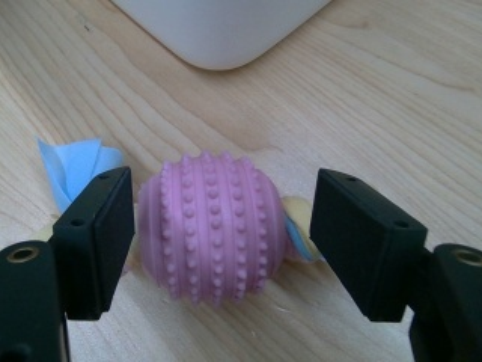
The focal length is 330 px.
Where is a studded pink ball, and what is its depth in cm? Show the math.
Position in the image: (211, 225)
Edges: (140, 237), (284, 219)
Apparent span = sqrt((284 - 140)^2 + (237 - 219)^2) = 145 px
Actual span: about 4.2 cm
Depth = focal length * actual span / apparent span = 330 * 4.2 / 145 = 9.6 cm
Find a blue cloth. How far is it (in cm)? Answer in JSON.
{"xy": [79, 160], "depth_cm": 13.7}
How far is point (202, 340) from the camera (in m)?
0.139
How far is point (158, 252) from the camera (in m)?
0.093
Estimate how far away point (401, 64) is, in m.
0.180
